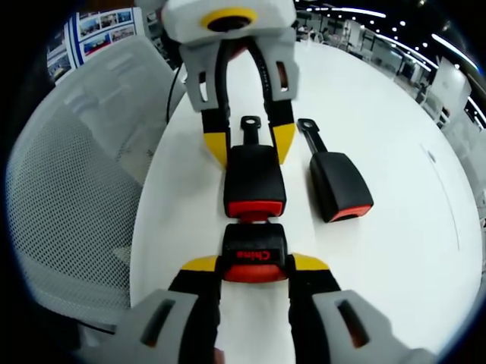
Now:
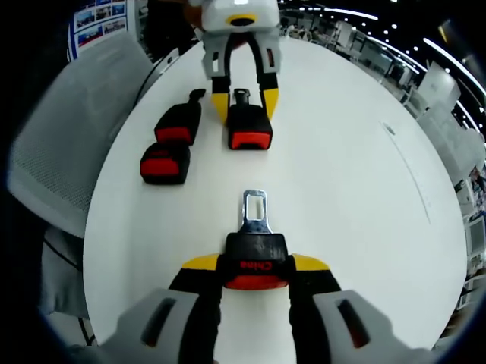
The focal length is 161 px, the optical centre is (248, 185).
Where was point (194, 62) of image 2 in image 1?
hidden
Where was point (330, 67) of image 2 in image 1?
[364, 79]
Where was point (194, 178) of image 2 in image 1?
hidden
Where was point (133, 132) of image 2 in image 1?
[168, 181]
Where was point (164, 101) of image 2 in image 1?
hidden
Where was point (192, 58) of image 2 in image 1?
hidden
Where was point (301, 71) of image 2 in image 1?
[346, 88]
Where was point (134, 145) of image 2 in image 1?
[177, 206]
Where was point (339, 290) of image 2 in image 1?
on the gripper
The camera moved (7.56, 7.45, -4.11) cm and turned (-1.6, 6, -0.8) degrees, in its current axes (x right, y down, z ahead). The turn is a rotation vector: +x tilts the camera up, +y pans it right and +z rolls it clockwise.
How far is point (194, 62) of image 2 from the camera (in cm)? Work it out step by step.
In image 1: hidden, so can't triangulate
Depth ≈ 37.1 cm
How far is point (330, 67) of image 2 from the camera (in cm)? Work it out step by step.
In image 1: (364, 79)
Lens distortion: too large to triangulate
Depth ≈ 48.9 cm
